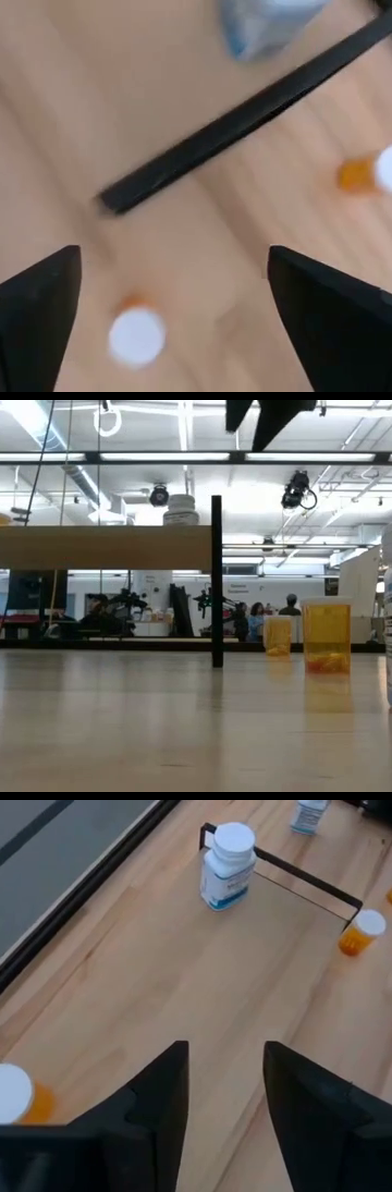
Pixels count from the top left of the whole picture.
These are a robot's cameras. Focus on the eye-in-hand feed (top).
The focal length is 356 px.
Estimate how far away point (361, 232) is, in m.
0.37
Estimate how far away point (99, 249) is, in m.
0.35
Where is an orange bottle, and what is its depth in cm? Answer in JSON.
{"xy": [135, 337], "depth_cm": 28.6}
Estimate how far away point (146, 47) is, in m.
0.37
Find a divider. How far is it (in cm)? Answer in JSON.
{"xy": [235, 125], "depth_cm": 18.4}
